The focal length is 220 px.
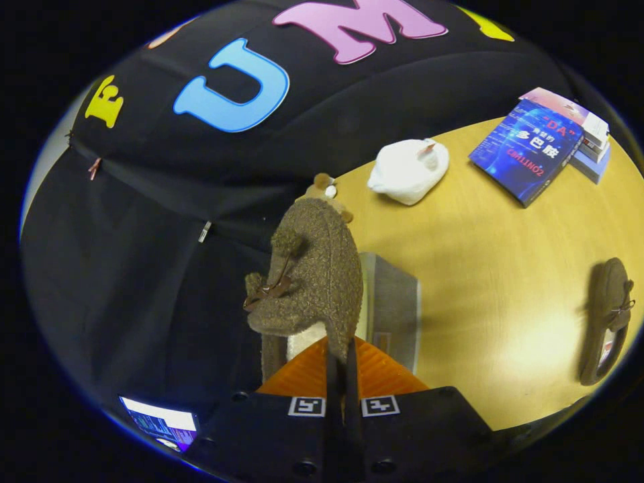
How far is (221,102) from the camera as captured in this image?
0.47 meters

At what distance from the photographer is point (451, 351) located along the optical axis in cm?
27.2

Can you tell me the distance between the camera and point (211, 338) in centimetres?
78.3

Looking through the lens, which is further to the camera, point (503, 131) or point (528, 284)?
point (503, 131)

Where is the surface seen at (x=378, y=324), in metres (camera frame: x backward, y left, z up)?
(-0.232, -0.064, -0.110)

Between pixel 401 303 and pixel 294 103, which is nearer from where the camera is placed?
pixel 401 303

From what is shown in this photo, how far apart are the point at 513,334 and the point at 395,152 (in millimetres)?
433

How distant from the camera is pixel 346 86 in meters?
0.43

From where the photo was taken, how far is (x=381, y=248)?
47.7 cm

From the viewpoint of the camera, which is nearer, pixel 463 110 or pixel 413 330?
pixel 413 330

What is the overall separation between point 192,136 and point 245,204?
444 millimetres

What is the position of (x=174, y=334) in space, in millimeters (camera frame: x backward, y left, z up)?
(-688, 633, -427)

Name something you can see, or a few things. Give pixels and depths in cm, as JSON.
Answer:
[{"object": "table", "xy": [499, 268], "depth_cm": 27.1}]

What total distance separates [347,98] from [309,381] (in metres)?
0.64

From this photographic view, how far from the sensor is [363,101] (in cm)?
46.8

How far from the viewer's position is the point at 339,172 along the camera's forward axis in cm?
73.8

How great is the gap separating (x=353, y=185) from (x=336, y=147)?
0.15 m

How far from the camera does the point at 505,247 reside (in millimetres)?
275
